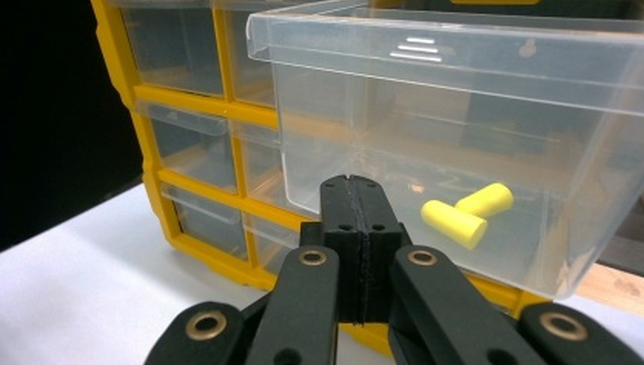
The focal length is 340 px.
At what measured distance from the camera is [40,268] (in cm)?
40.7

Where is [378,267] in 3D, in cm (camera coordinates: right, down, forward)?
(1.4, 2.1, 8.4)

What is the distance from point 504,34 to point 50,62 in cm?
141.1

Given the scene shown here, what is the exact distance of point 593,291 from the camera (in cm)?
40.1

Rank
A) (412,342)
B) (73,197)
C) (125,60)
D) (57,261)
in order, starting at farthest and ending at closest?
(73,197), (57,261), (125,60), (412,342)

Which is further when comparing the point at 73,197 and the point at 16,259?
the point at 73,197

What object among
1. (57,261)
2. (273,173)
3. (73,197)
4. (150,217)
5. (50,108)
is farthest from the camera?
(73,197)

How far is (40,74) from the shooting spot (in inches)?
41.98

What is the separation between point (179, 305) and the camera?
1.181 ft

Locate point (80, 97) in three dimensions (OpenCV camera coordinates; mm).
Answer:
(-864, -304, 1185)

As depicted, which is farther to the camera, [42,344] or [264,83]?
[42,344]

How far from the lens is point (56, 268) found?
16.02 inches

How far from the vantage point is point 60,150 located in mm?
1177

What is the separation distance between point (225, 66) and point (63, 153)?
1260 mm

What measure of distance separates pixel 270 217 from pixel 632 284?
0.450m

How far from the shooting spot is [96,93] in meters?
1.224

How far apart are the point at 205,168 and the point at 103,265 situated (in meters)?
0.208

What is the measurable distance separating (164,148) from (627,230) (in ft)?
5.895

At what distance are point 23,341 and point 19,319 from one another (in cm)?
3.3

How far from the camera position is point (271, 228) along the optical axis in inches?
12.26

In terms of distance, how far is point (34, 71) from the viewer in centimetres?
104.9

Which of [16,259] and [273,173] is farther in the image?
[16,259]

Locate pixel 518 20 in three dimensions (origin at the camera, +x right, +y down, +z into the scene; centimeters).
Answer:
(9.1, -7.5, 15.5)
